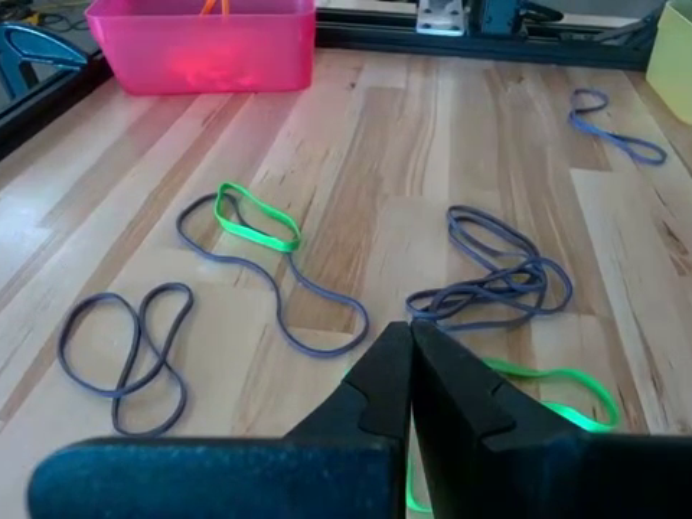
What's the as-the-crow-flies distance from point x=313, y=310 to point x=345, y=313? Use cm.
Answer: 1.6 centimetres
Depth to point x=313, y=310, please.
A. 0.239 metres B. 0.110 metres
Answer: A
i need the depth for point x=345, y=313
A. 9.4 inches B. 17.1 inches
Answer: A
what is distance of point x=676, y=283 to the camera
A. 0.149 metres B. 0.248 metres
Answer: B
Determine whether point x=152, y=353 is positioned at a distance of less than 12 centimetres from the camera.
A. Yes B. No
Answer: B
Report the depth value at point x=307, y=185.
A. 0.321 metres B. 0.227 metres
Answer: A
